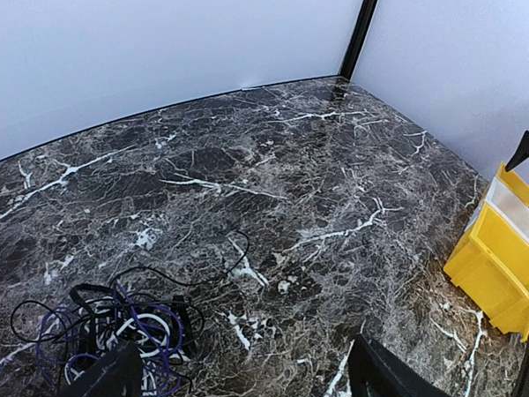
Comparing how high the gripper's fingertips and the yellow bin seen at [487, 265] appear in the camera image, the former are lower.
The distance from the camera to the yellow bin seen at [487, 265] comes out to 11.3 inches.
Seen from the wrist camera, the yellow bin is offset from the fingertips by 12.2 inches to the right.
